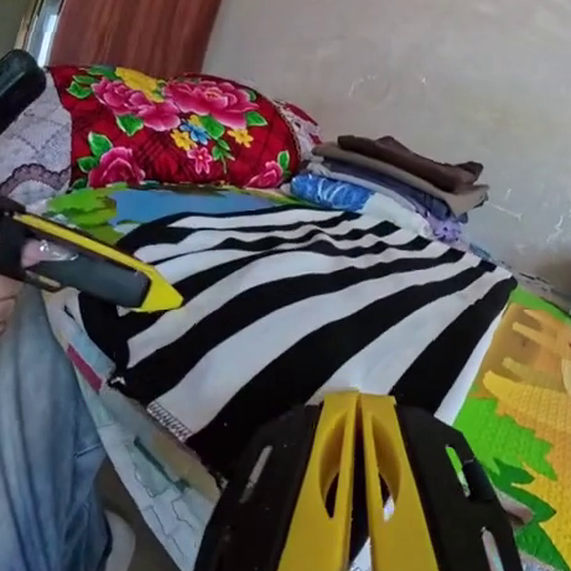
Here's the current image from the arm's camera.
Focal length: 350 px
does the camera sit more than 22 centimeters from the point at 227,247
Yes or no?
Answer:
Yes
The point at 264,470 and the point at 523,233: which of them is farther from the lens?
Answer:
The point at 523,233
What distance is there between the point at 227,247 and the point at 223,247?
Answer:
0.5 centimeters
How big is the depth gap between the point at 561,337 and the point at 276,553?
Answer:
36.6 centimeters
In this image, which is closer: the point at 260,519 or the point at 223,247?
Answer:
The point at 260,519
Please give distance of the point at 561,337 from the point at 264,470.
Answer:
54.6 centimeters
